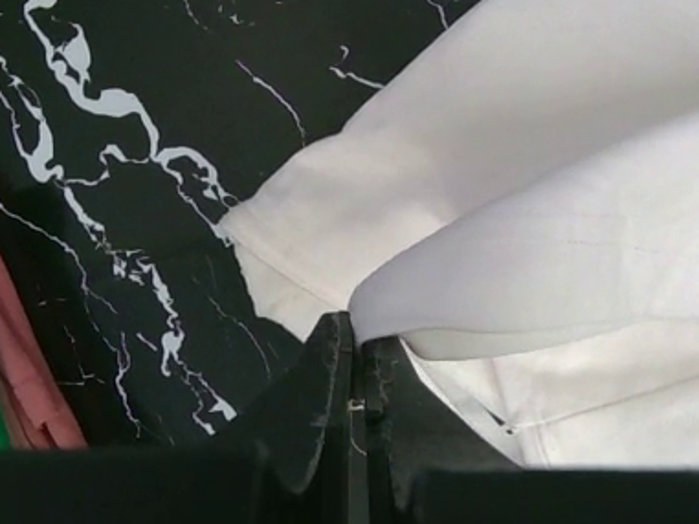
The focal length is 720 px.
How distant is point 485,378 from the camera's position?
0.244 m

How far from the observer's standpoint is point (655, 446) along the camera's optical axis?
0.237m

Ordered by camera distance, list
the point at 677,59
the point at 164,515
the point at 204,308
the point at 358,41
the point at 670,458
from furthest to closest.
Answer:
the point at 204,308 → the point at 358,41 → the point at 670,458 → the point at 677,59 → the point at 164,515

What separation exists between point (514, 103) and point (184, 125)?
13.4cm

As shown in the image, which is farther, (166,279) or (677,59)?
(166,279)

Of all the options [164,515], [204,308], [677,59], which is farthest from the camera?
[204,308]

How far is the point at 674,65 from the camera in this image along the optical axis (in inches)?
8.45

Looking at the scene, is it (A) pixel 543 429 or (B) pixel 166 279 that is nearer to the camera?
(A) pixel 543 429

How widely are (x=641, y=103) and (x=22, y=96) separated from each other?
0.252 m

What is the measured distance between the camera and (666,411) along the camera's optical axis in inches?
9.26

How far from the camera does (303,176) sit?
257 millimetres

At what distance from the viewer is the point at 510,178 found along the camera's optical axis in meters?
0.238

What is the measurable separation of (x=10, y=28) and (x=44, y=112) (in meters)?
0.039

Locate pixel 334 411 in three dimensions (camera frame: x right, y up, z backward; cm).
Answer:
(-0.2, -1.9, -9.1)

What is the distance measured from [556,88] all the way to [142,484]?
0.716 feet

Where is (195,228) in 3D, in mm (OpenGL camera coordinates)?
(-63, 14, -296)

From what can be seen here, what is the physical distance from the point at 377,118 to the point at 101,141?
0.416 feet

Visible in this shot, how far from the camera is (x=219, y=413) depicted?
1.016 feet

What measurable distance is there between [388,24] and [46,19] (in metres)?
0.150

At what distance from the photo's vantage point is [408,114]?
0.802 ft

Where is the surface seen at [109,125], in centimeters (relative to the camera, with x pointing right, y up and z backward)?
(-10.1, 5.8, -30.1)

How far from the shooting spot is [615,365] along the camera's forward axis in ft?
0.769

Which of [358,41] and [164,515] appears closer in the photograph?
[164,515]
